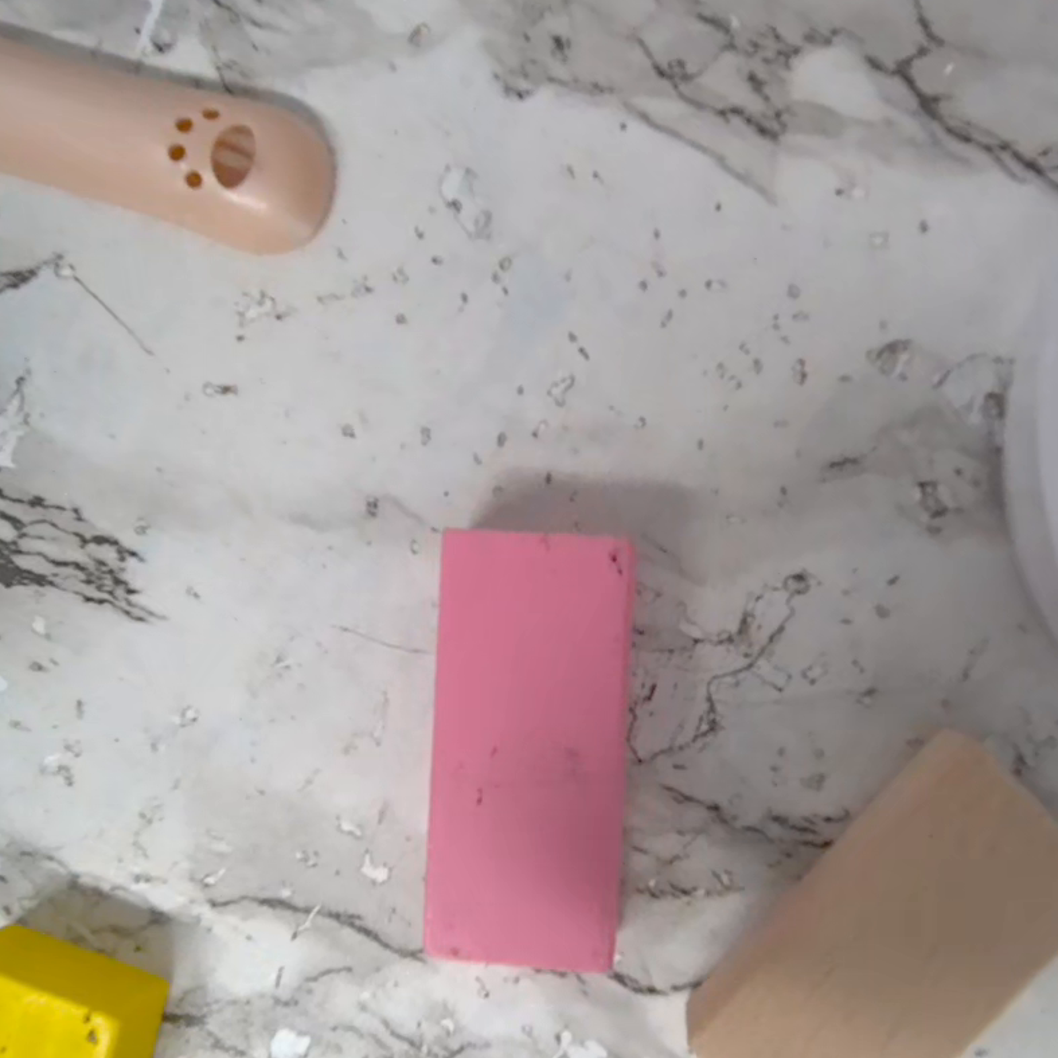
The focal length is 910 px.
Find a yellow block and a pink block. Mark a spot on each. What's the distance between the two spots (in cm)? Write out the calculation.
Yellow block: pixel (45, 1016), depth ≈ 14.0 cm
Pink block: pixel (538, 596), depth ≈ 13.3 cm
Difference in the image plane ≈ 9.8 cm
Depth difference = 14.0 - 13.3 = 0.7 cm
Straight-line distance = sqrt(difference in the image plane^2 + depth difference^2) = sqrt(9.8^2 + 0.7^2) = 9.8 cm
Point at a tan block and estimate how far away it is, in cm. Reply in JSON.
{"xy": [949, 893], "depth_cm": 13.1}
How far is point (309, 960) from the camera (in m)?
0.15
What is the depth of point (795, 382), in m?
0.14
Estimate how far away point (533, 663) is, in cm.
13.3
